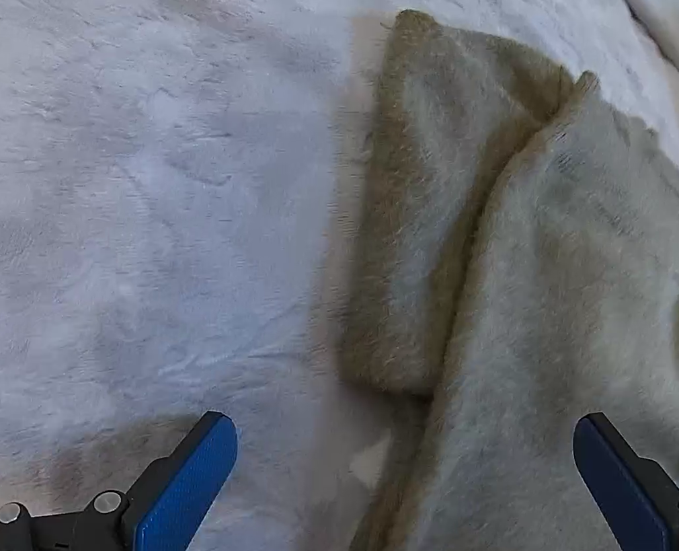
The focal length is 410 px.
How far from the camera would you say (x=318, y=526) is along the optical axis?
10.8 centimetres

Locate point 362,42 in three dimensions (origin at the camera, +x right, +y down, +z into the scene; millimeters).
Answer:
(6, -87, 135)

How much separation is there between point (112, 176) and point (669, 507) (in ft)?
0.50

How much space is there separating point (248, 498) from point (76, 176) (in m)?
0.10

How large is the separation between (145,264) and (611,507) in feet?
0.43

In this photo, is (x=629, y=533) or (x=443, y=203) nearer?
(x=629, y=533)

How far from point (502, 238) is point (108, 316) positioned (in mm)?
126

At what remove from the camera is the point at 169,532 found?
2.61 inches

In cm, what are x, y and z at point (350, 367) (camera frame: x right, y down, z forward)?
(0.3, 2.7, 11.9)

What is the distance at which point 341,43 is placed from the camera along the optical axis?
131 millimetres

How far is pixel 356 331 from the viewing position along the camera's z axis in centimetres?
12.1

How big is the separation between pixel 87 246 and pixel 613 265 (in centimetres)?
20.9

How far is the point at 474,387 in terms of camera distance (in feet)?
0.41

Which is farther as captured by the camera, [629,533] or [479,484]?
[479,484]

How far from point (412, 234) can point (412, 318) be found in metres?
0.03

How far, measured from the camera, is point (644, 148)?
0.665ft

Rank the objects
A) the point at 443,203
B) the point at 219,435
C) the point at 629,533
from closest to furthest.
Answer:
1. the point at 629,533
2. the point at 219,435
3. the point at 443,203

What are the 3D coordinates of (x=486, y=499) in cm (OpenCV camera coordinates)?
(5.0, 8.1, 12.3)

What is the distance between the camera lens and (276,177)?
119 mm

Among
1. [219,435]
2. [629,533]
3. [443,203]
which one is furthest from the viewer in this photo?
[443,203]

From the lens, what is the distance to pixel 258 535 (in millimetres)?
102

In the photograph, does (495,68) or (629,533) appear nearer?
(629,533)

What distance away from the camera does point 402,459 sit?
0.12 metres
